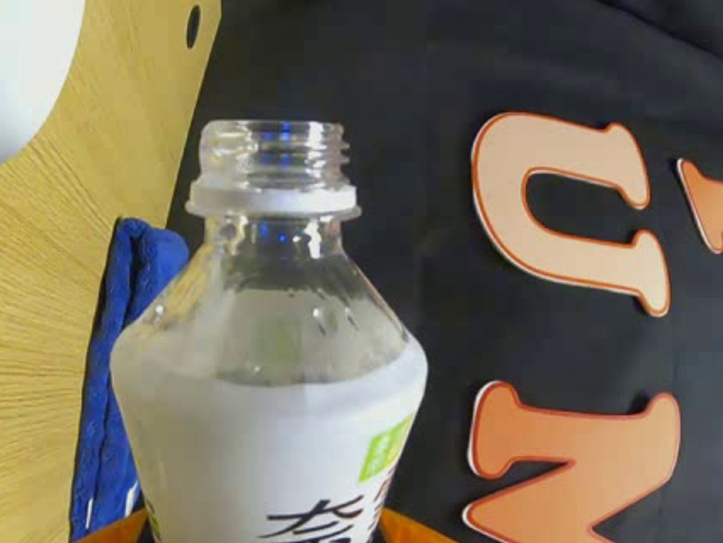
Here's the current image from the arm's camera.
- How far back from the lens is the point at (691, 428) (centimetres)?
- I'd estimate 66.1 centimetres.
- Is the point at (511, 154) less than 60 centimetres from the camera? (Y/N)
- N.
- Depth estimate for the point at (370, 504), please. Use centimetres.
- I'd estimate 9.9 centimetres.
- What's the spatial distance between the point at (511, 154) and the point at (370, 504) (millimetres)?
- Estimated: 716 millimetres.
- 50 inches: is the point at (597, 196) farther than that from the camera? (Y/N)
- N.
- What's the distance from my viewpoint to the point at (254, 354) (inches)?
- Maybe 3.4 inches.
